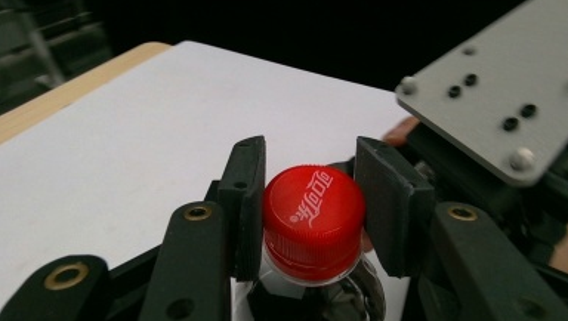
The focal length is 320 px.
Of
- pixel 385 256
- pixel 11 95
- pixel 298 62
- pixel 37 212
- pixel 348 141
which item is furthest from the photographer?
pixel 11 95

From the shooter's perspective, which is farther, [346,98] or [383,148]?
[346,98]

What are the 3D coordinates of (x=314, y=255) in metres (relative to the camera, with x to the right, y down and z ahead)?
(0.009, 0.027, 0.090)

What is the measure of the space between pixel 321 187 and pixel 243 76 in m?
0.467

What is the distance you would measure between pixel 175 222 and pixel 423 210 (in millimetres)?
60

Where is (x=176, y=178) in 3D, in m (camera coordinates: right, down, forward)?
(-0.123, 0.020, 0.371)

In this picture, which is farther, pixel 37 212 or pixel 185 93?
pixel 185 93

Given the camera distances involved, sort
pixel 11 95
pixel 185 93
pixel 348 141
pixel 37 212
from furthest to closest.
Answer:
pixel 11 95 → pixel 185 93 → pixel 348 141 → pixel 37 212

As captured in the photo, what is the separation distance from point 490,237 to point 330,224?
1.53 inches

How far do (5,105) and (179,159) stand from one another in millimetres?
1547

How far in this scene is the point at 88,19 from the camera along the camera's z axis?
2.024 m

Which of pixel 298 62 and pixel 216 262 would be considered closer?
pixel 216 262

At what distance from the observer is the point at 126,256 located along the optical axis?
0.976 ft

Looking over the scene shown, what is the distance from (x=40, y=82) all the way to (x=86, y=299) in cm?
195.9

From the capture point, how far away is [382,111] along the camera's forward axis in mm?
479

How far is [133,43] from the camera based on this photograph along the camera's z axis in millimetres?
1355

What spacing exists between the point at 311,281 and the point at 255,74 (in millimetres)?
489

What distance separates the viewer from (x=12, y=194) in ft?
1.135

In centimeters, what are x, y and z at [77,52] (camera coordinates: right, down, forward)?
(-116.8, -61.2, 182.2)

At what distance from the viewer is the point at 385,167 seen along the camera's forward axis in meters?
0.091

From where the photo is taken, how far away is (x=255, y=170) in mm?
91

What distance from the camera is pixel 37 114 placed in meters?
0.471

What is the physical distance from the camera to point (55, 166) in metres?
0.377
